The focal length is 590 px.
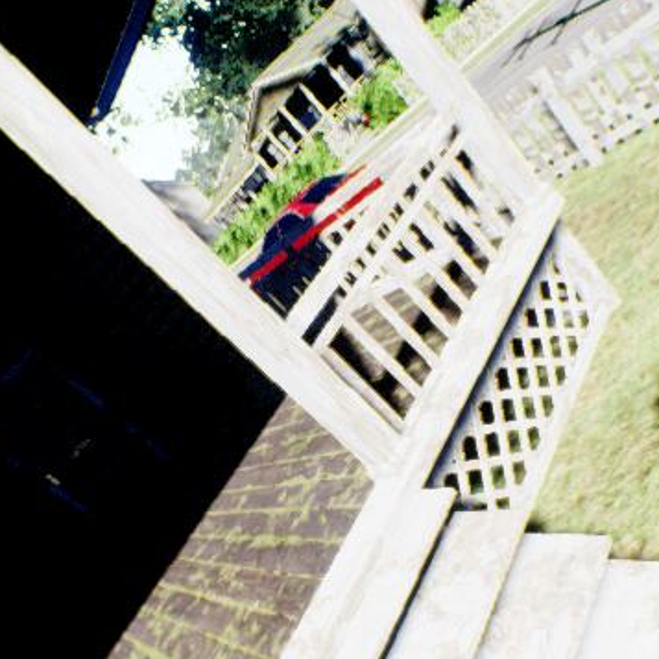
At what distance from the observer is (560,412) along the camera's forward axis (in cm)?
428

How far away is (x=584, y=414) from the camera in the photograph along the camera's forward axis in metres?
4.21

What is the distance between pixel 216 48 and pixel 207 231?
72.3 ft

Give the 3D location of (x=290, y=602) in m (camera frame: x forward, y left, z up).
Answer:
(3.15, 0.22, -1.56)

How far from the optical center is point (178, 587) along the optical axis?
4.46 metres

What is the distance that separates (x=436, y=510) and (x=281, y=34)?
265 ft

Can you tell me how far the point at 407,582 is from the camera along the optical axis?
2.62 m

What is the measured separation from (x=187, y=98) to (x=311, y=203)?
73.8 meters

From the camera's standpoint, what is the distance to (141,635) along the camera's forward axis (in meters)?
4.28

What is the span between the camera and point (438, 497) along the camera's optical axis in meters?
2.95

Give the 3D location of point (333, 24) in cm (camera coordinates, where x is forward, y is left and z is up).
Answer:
(4344, -7, 1989)

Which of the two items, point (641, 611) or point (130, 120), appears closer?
point (641, 611)

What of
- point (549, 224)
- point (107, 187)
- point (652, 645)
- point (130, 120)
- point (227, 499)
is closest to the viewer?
point (652, 645)

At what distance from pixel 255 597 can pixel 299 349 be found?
1637mm

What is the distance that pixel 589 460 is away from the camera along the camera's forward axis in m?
3.83

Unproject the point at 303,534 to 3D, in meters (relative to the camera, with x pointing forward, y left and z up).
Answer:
(3.64, 0.17, -1.33)

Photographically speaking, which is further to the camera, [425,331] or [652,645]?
[425,331]

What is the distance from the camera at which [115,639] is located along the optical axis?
461 cm

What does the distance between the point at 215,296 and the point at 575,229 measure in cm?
488

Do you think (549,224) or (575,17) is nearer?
(549,224)

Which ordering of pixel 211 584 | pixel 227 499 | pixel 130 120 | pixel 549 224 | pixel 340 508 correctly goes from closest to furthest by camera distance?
1. pixel 340 508
2. pixel 211 584
3. pixel 549 224
4. pixel 227 499
5. pixel 130 120

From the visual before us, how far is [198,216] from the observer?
68165 millimetres

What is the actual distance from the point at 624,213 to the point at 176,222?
477 centimetres
